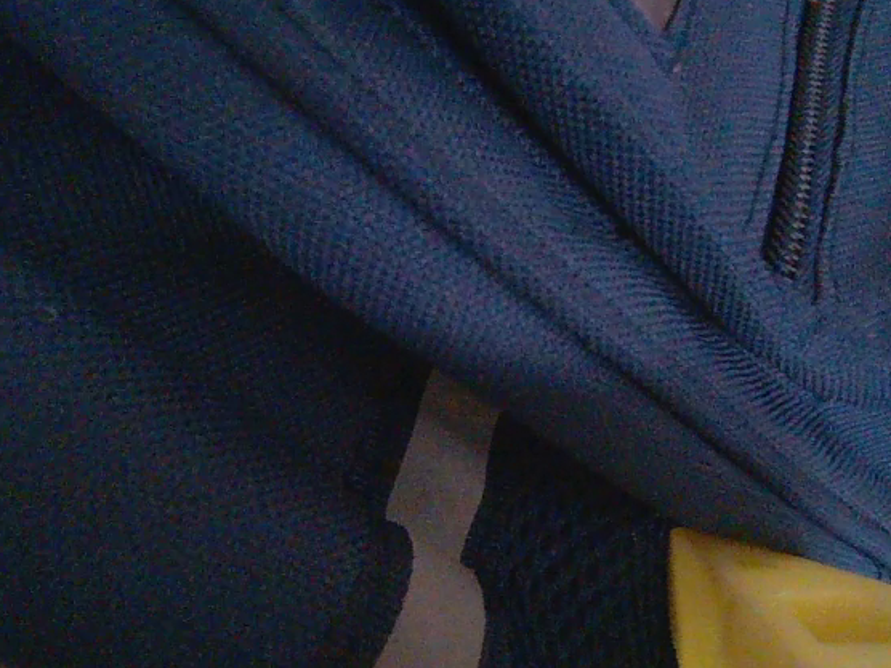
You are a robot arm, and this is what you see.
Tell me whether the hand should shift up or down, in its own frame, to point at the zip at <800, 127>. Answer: To aim directly at the zip at <800, 127>, the end effector must shift, in its own frame, up.
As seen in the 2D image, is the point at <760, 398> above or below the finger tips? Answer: In the 2D image, the point at <760, 398> is above the finger tips.
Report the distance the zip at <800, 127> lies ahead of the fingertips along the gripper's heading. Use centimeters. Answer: The zip at <800, 127> lies ahead of the gripper tips, along the gripper axis, by 6.3 centimeters.
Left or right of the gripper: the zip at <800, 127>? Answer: To bring the tool in line with the zip at <800, 127>, nudge it right.
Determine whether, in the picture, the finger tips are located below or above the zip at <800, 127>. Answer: In the picture, the finger tips are below the zip at <800, 127>.
